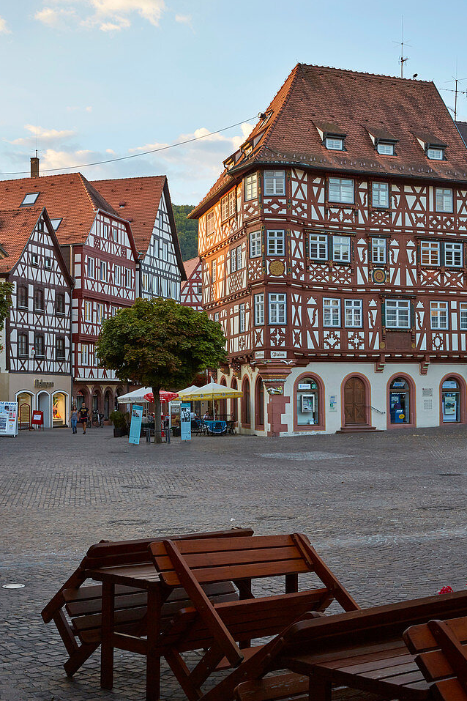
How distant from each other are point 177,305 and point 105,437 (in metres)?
8.84

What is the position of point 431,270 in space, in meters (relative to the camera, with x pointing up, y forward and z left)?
(4.08, 43.18, -10.13)

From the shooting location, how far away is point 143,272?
229 feet

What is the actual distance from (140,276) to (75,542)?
60.1m

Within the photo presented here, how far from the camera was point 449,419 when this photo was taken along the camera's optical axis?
43.8 meters

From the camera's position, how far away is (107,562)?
4903 millimetres

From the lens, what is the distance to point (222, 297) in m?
46.6

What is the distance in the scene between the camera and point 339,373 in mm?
41209

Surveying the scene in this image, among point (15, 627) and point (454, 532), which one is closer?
point (15, 627)

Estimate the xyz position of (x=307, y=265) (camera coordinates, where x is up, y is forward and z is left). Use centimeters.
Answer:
(408, 4062, -353)

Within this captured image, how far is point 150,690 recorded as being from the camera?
183 inches

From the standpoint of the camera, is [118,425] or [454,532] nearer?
[454,532]

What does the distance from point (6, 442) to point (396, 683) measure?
110ft

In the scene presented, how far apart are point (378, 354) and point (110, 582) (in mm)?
37856

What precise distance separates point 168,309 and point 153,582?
30.9m

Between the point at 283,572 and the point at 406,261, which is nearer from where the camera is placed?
the point at 283,572

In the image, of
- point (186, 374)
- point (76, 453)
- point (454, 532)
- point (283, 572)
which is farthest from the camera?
point (186, 374)

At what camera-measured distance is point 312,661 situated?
3023 mm

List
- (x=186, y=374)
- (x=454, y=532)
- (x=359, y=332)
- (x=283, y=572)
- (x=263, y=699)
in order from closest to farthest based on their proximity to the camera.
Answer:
1. (x=263, y=699)
2. (x=283, y=572)
3. (x=454, y=532)
4. (x=186, y=374)
5. (x=359, y=332)

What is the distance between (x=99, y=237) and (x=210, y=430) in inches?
1029

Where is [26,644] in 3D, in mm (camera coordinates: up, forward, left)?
(-2032, 5876, 1431)

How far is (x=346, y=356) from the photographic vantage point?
135 ft

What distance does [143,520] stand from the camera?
483 inches
